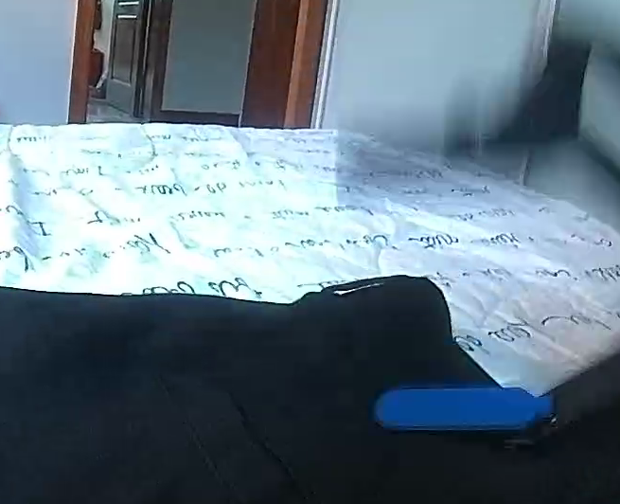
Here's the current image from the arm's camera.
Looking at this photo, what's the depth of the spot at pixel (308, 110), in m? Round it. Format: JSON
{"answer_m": 1.80}
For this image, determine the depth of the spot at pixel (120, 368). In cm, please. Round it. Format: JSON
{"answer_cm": 21}
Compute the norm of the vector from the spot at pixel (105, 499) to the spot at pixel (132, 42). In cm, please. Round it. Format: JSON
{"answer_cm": 446}
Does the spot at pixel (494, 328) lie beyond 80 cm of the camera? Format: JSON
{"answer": false}
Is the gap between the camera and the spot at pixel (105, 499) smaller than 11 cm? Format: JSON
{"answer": false}
